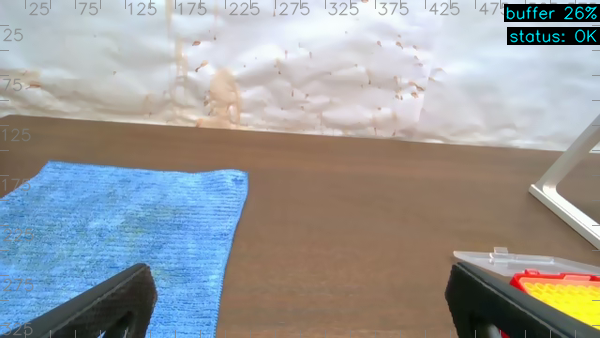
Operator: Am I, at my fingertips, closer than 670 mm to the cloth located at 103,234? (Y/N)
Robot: Y
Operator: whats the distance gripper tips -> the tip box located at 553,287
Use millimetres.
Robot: That's about 269 mm.
